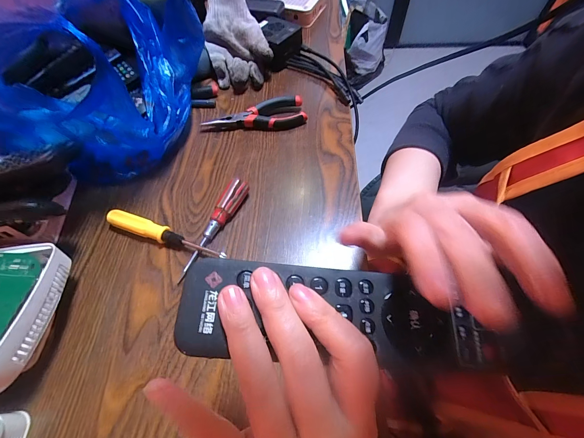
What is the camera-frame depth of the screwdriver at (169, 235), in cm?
32.7
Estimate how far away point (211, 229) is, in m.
0.318
